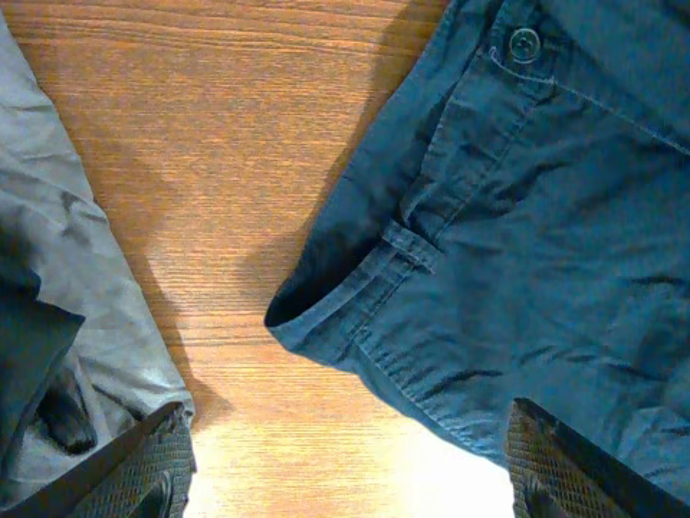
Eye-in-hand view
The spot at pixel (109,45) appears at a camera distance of 22.7 centimetres.
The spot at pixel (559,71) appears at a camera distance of 22.7 centimetres.
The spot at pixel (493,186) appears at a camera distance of 24.7 centimetres.
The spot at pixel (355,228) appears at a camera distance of 25.5 centimetres.
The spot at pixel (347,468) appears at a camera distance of 31.6 centimetres.
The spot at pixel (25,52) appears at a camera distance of 22.5 centimetres.
